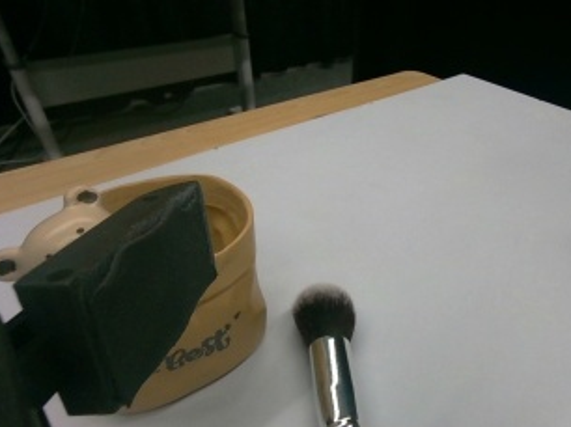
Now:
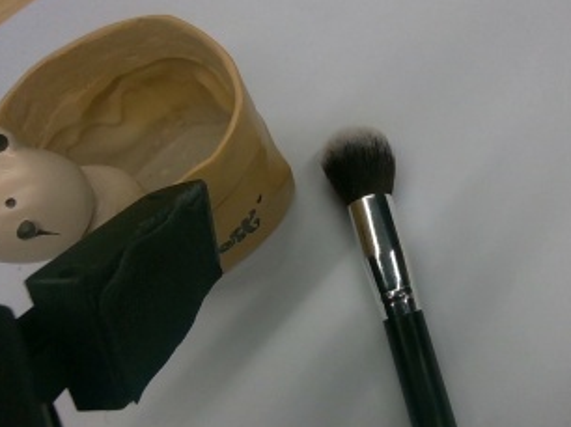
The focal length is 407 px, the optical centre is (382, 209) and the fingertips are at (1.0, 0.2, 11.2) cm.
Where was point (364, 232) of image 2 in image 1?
[321, 367]
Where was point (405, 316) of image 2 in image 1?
out of view
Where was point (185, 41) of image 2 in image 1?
[218, 193]
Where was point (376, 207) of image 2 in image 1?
[334, 348]
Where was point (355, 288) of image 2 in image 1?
out of view
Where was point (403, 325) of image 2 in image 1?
out of view
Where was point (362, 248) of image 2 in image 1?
[316, 385]
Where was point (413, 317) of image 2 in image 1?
out of view
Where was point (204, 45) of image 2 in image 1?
[232, 194]
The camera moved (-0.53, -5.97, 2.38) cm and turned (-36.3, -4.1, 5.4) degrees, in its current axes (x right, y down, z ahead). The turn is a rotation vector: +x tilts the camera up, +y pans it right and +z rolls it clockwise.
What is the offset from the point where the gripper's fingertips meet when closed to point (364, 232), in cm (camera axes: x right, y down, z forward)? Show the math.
Same point in image 1: (321, 367)
Lens distortion: small
With the camera's turn undone = (321, 367) rotated by (36.3, 4.1, -5.4) degrees = (355, 103)
Parallax in y = 103 - 232 = -129 px
Pixels from centre = 103 - 209 = -106 px
Depth = (focal length * move down - pixels from centre * move ahead) / parallax = (407 * (-5.97) - (-106) * 2.38) / (-129) = (-2429.79 - (-252.28)) / (-129) = -2177.51 / (-129) = 16.9 cm
Right of the camera = (x - centre x) * depth / focal length = (364 - 382) * 16.9 / 407 = -0.7 cm
Down from the camera = (y - centre y) * depth / focal length = (232 - 209) * 16.9 / 407 = 1.0 cm
Offset = (right, down, depth) - fingertips = (-0.7, 1.0, 16.9) - (1.0, 0.2, 11.2) = (-1.7, 0.8, 5.7) cm
Is that point where the fingertips would close? no
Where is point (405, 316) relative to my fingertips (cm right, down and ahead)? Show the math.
Same point in image 1: out of view, so can't triangulate
Depth by eye ~ 16.1 cm
Right of the camera = (x - centre x) * depth / focal length = (405 - 382) * 16.1 / 407 = 0.9 cm
Down from the camera = (y - centre y) * depth / focal length = (316 - 209) * 16.1 / 407 = 4.2 cm
Offset = (right, down, depth) - fingertips = (0.9, 4.2, 16.1) - (1.0, 0.2, 11.2) = (-0.1, 4.0, 4.9) cm
Is that point where the fingertips would close? no
